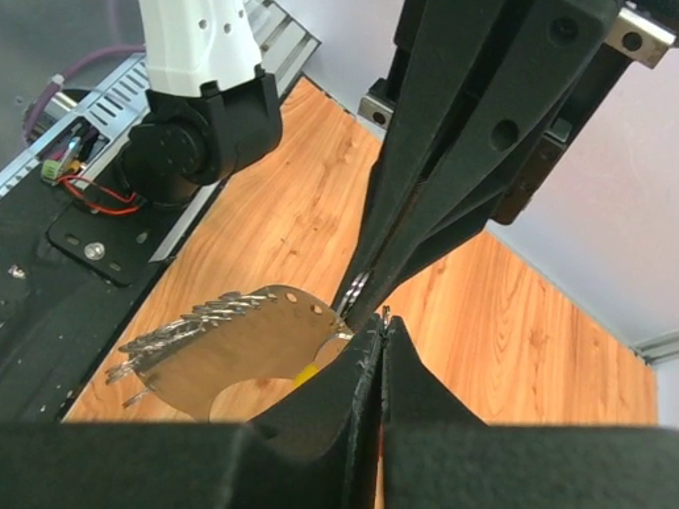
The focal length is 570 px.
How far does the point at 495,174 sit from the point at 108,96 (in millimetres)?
425

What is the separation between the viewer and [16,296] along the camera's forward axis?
0.412 metres

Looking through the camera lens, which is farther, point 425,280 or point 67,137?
point 425,280

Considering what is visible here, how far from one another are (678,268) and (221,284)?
649 millimetres

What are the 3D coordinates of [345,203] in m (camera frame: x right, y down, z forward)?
(0.008, -0.056, 0.626)

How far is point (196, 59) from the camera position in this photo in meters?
0.367

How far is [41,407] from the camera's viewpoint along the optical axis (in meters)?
0.397

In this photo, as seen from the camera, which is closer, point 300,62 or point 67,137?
point 67,137

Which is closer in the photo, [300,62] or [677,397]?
[300,62]

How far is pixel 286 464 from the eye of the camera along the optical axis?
0.044 meters

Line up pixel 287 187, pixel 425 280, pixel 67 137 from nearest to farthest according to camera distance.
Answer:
pixel 67 137, pixel 287 187, pixel 425 280

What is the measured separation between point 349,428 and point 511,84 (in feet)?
0.384

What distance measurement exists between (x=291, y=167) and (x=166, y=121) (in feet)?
0.708

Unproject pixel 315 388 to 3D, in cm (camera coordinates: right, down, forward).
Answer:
(-0.4, 2.2, 9.5)

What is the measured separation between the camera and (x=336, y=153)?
2.134ft

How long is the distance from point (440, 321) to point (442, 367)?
0.054 metres

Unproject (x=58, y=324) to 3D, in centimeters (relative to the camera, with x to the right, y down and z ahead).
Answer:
(-19.6, 4.9, 42.3)

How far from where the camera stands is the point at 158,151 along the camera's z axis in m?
0.416

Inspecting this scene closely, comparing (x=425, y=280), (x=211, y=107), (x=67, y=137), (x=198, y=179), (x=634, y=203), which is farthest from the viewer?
(x=634, y=203)

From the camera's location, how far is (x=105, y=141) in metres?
0.499

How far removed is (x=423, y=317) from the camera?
24.49 inches

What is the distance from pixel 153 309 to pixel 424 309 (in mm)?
290

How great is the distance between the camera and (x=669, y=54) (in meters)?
0.567
